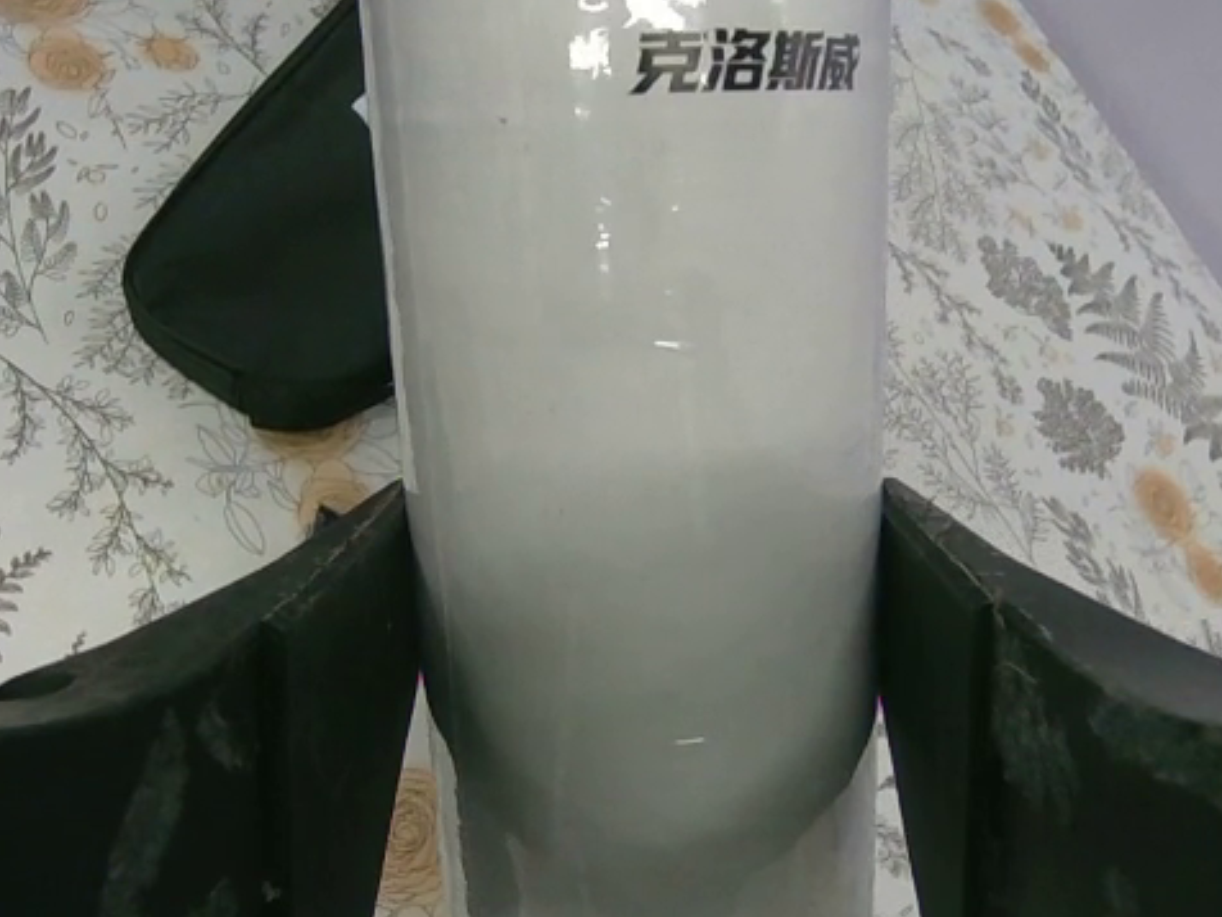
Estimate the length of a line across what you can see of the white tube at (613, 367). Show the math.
True size ≈ 5.1 cm
Opposite edges: (399, 367), (879, 367)
Apparent size = 879 - 399 = 480 px
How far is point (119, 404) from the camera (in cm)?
33.2
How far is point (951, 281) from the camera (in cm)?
54.5
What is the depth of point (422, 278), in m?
0.098
